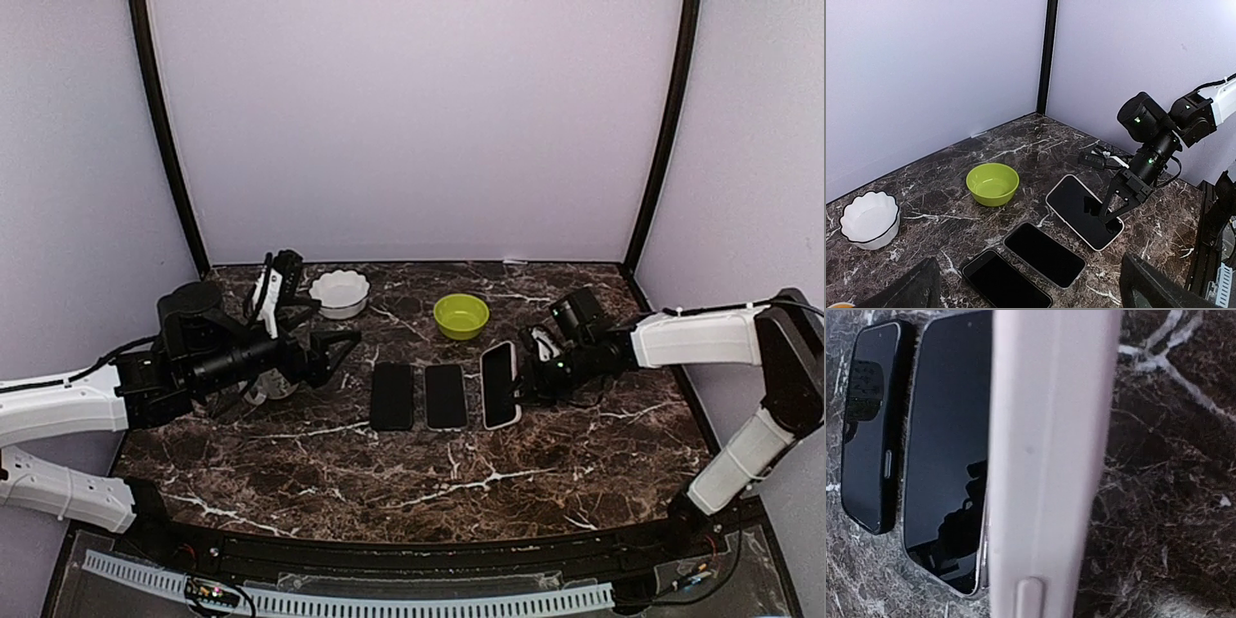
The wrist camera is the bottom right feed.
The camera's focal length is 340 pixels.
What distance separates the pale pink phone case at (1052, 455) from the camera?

Depth: 0.038 meters.

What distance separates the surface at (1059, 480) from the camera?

Depth: 0.039 meters.

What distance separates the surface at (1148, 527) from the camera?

Depth: 0.125 meters.

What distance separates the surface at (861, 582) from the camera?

Depth: 0.268 meters.

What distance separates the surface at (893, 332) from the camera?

Depth: 0.204 meters.

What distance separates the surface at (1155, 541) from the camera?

Depth: 0.123 meters.

